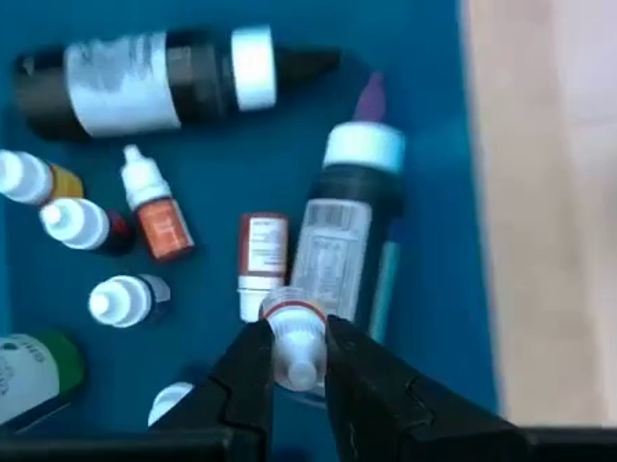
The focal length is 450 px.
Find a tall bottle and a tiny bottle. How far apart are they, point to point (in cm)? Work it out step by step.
Tall bottle: at (147, 82), depth ≈ 16.1 cm
Tiny bottle: at (91, 228), depth ≈ 15.5 cm
Gap across the image ≈ 5.6 cm
Depth gap = 16.1 - 15.5 = 0.6 cm
Total distance = sqrt(gap across the image^2 + depth gap^2) = sqrt(5.6^2 + 0.6^2) = 5.6 cm
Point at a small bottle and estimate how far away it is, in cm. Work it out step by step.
Position in the image: (154, 205)
Edge pixels: (127, 147), (177, 257)
Apparent size = sqrt((177 - 127)^2 + (257 - 147)^2) = 121 px
True size ≈ 4.9 cm
Depth = focal length * true size / apparent size = 450 * 4.9 / 121 = 18.2 cm
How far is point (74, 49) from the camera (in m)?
0.165
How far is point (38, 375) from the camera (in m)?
0.166
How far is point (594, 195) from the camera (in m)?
0.185
